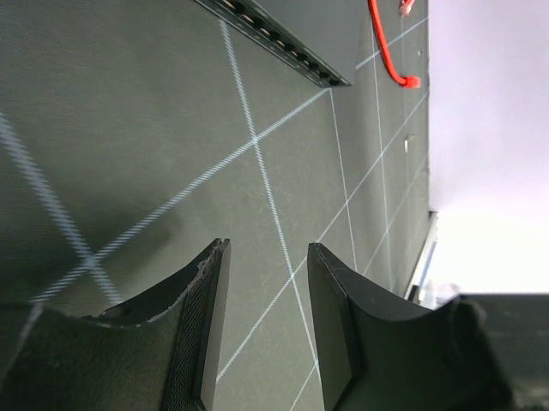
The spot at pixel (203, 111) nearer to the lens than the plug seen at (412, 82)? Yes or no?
Yes.
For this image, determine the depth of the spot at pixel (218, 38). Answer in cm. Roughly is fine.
16
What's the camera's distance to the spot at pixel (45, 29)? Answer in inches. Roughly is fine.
4
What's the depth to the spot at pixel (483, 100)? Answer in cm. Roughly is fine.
55
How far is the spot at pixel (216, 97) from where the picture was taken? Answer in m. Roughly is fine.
0.17
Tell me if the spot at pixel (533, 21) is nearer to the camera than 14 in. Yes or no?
No.
